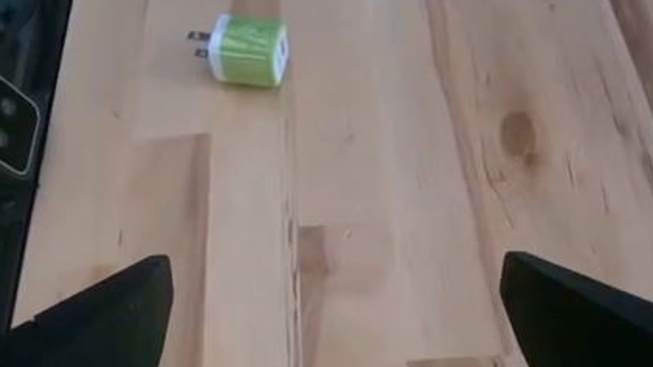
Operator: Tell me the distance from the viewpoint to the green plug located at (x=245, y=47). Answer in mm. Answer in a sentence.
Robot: From the viewpoint of this photo, the green plug located at (x=245, y=47) is 250 mm away.
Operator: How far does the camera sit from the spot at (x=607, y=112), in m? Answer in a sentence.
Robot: The spot at (x=607, y=112) appears at a camera distance of 0.25 m.
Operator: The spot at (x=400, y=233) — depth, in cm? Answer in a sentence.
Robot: In camera coordinates, the spot at (x=400, y=233) has a depth of 24 cm.
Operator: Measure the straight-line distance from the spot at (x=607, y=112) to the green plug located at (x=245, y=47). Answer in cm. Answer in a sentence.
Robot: Taking depth into account, the spot at (x=607, y=112) and the green plug located at (x=245, y=47) are 18 cm apart.
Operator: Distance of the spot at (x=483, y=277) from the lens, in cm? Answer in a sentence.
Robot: Measured from the camera, the spot at (x=483, y=277) is 22 cm away.
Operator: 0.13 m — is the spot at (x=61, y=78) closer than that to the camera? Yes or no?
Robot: no
